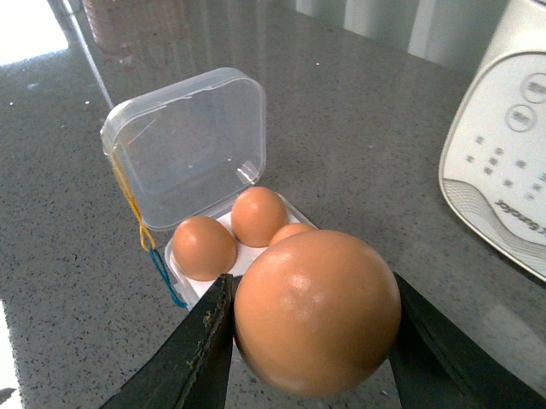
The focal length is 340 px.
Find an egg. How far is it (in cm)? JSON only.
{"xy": [317, 310], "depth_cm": 7.4}
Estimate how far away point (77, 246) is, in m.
0.293
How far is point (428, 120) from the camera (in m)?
0.403
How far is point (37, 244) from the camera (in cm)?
29.7
